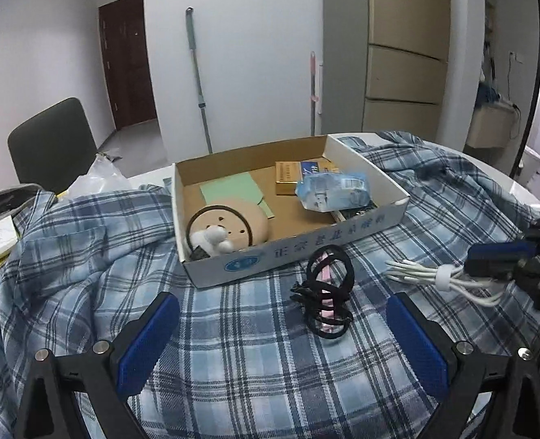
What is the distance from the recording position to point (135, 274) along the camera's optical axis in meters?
0.228

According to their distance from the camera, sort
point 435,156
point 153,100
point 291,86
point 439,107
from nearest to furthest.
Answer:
point 435,156 → point 439,107 → point 291,86 → point 153,100

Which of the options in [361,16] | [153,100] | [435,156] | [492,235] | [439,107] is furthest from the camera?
[153,100]

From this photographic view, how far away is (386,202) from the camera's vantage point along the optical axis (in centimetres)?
28.2

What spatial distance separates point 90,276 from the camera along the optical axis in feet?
0.660

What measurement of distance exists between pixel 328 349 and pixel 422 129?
4.354ft

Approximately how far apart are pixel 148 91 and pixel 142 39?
2.808 feet

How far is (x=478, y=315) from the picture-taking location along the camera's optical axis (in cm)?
16.1

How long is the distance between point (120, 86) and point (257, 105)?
10.052 ft

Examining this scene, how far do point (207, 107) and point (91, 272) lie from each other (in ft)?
4.036

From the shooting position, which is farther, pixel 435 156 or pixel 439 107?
pixel 439 107

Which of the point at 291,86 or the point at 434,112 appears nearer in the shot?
the point at 434,112

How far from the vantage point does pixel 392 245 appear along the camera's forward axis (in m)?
0.247

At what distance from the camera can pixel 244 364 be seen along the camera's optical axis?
0.159 meters

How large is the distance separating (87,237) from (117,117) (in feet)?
13.287

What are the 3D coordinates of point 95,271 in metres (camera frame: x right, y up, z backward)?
(-0.182, -0.053, -0.209)

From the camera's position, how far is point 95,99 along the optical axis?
8.184 feet

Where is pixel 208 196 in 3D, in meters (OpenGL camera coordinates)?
(-0.078, 0.029, -0.309)

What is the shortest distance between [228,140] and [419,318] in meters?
1.427

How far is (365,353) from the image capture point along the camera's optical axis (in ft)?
0.514

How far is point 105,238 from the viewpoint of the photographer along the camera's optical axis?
228mm

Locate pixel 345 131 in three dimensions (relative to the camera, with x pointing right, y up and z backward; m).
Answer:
(0.392, 0.458, -1.204)

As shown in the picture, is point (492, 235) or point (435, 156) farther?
point (435, 156)
